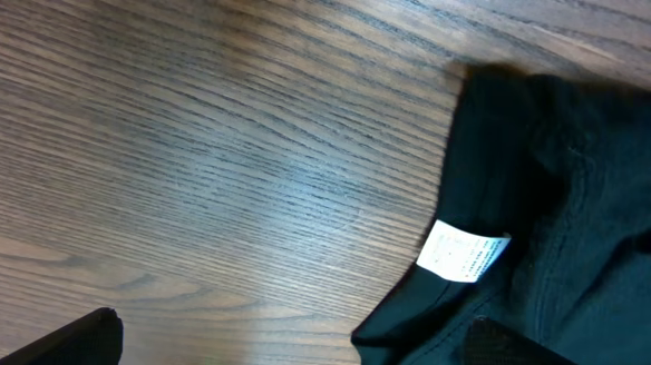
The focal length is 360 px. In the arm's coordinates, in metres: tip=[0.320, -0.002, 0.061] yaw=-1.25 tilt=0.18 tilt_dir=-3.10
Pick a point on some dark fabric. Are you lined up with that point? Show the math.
Dark fabric: at (545, 183)
Where the gripper would land: (302, 184)
Offset right in the picture ≈ 0.097 m
Offset up in the picture ≈ 0.007 m
Picture right, in the arm's axes = (cos(yaw), sin(yaw)) = (cos(-1.25), sin(-1.25)) = (0.315, -0.949)
Picture up, in the arm's axes = (-sin(yaw), cos(yaw)) = (0.949, 0.315)
Move = offset right · picture right + offset up · picture up = 0.097 · (0.315, -0.949) + 0.007 · (0.949, 0.315) = (0.037, -0.090) m
New position = tip + move = (0.320, -0.002) + (0.037, -0.090) = (0.357, -0.092) m
Length of the move = √(0.037² + (-0.090)²) = 0.097 m
Lined up (within 0.02 m)? 0.097 ≥ 0.02, so no
